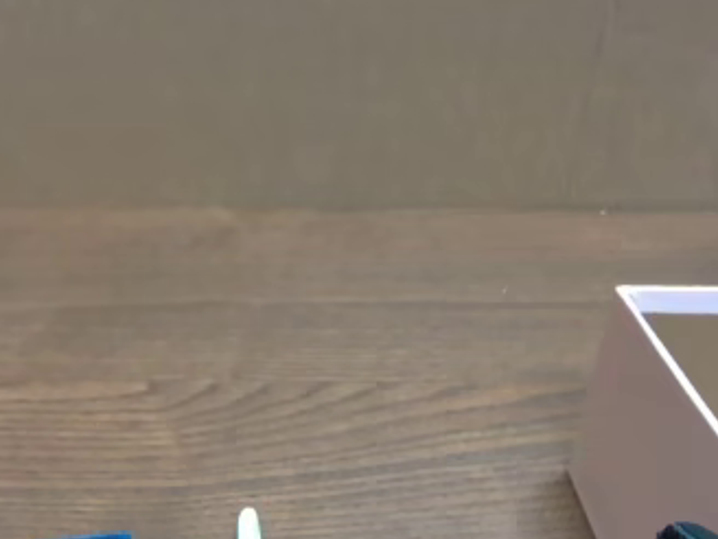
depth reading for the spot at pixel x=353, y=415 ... 0.381m
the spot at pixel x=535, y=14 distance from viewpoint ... 0.557m
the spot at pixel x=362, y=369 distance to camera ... 0.418m
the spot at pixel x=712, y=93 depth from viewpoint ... 0.599m
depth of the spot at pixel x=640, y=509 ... 0.271m
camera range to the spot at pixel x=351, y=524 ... 0.313m
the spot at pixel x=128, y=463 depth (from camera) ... 0.337m
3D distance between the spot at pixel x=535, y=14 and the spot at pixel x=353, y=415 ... 0.352m
